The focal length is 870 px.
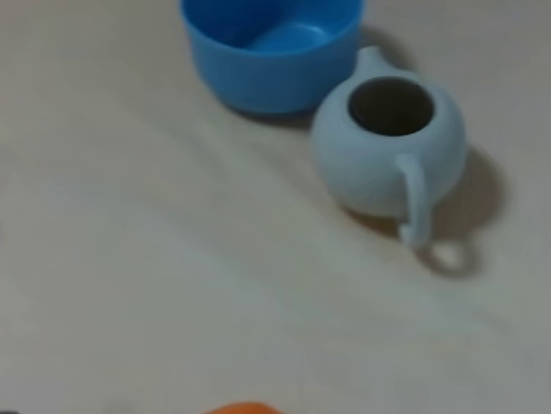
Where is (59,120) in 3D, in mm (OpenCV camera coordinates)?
(-135, -54, 569)

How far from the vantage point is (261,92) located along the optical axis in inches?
21.27

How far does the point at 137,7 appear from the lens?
0.647 metres

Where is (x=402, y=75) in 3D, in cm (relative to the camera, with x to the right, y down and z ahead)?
(7.2, -7.4, 49.3)

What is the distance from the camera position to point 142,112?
0.572m

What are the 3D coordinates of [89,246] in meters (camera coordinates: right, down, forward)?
(-0.103, 0.022, 0.498)

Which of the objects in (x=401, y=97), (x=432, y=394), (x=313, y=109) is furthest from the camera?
(x=313, y=109)

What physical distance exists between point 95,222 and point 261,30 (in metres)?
0.191

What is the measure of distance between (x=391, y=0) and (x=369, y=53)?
0.154 m

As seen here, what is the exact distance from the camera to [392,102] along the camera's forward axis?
0.499 m

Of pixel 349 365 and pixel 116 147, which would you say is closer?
pixel 349 365

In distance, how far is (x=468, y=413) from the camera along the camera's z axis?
1.366 ft

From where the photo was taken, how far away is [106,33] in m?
0.627

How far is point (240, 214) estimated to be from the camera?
509 millimetres

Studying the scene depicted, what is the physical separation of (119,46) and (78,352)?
0.814 ft

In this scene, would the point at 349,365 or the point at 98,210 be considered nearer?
the point at 349,365

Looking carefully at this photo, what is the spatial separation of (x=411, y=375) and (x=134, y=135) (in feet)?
0.778

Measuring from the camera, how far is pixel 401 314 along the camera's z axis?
0.457 m

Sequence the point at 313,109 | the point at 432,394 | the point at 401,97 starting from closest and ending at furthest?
the point at 432,394 < the point at 401,97 < the point at 313,109

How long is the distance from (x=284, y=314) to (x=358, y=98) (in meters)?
0.128

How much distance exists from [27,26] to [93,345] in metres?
0.279

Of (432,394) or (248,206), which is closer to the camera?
(432,394)

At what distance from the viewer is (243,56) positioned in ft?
1.707
